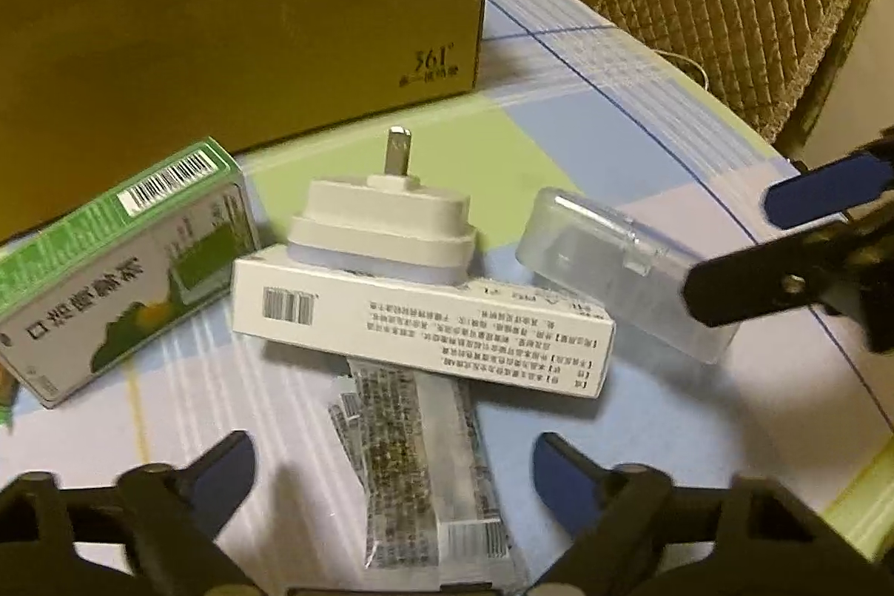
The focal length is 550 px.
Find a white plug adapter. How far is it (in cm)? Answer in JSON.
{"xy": [387, 225], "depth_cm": 18.1}
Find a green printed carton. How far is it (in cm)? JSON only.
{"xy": [149, 252], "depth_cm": 18.3}
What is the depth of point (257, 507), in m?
0.174
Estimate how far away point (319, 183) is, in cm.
18.5
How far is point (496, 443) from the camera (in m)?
0.187
